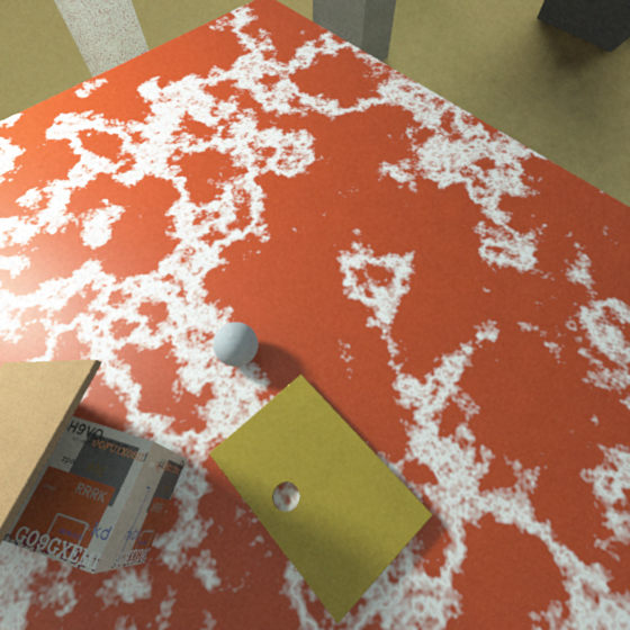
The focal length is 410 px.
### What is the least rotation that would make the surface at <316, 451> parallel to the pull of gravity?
90 degrees

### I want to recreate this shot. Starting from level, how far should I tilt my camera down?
63 degrees

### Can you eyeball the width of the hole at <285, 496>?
2.3 cm

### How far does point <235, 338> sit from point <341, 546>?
19.4 cm

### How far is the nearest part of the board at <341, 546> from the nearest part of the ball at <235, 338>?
4.2 cm

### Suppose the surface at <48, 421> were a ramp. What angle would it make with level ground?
37 degrees

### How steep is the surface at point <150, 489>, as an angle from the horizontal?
90 degrees

